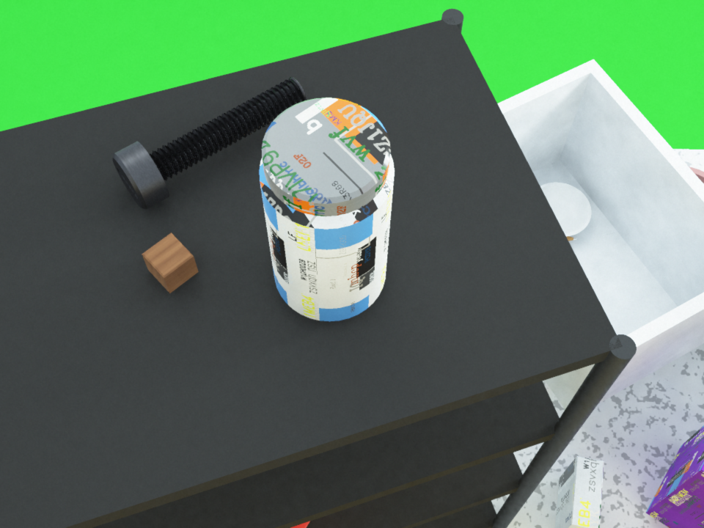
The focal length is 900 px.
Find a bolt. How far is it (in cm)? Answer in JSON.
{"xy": [199, 143], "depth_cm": 54.5}
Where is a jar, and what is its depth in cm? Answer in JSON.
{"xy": [328, 206], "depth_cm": 40.7}
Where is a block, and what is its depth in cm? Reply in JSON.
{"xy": [170, 262], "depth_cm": 51.1}
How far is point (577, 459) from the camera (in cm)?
87.8
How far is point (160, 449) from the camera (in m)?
0.481
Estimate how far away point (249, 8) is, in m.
2.359
